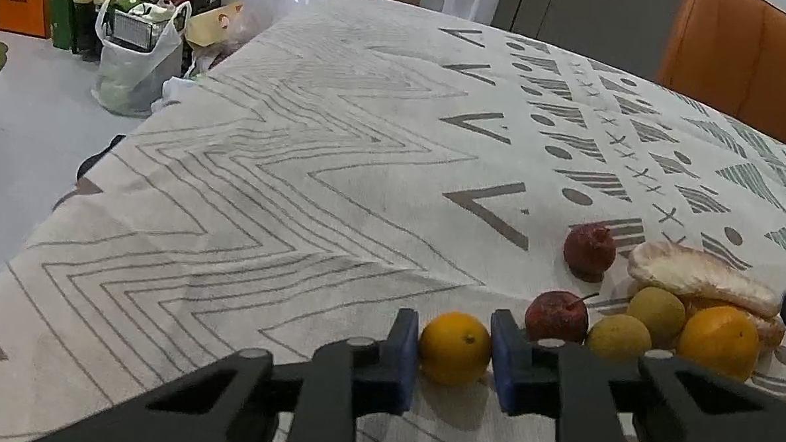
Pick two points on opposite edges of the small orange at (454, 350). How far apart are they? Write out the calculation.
Physical size ≈ 2.3 cm
Edge pixels: (454, 311), (454, 387)
Size in pixels = 387 − 311 = 76 px
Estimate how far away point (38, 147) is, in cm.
107.4
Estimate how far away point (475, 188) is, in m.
0.24
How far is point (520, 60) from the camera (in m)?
0.42
